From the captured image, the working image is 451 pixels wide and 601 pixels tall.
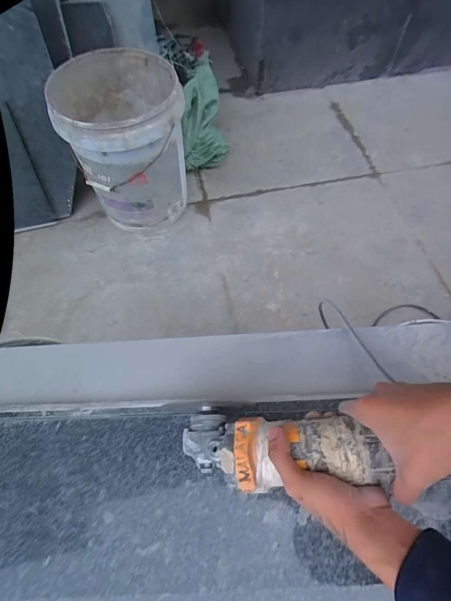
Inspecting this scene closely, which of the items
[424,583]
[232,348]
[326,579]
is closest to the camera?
[424,583]

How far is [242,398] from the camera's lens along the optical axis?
1.418ft

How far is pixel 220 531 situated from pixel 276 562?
0.065 metres

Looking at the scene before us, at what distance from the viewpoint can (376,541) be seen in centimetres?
25.4

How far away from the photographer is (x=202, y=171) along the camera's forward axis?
114.6 cm

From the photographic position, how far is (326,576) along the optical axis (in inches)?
13.36

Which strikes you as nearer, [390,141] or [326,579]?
[326,579]

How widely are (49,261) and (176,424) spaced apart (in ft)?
2.642

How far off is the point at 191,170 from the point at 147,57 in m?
0.341

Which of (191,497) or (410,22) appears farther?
(410,22)

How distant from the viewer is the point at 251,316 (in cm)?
87.9

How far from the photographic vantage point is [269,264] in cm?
95.6

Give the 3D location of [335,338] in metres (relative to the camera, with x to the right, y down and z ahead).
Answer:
(0.162, 0.056, 0.482)

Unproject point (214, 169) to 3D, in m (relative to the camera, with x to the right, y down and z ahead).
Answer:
(-0.040, -0.466, 1.154)

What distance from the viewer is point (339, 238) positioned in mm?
984

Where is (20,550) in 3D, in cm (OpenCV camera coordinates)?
(-22.3, 27.2, 35.4)

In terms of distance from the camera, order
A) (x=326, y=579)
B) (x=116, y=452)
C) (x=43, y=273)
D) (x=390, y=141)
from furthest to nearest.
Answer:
(x=390, y=141) → (x=43, y=273) → (x=116, y=452) → (x=326, y=579)

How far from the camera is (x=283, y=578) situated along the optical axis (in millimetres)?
340

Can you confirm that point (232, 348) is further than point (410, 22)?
No

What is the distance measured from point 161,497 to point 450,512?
1.068 feet

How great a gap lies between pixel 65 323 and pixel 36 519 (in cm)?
58.9

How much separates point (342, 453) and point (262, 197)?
0.946m

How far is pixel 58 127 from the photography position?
0.755m
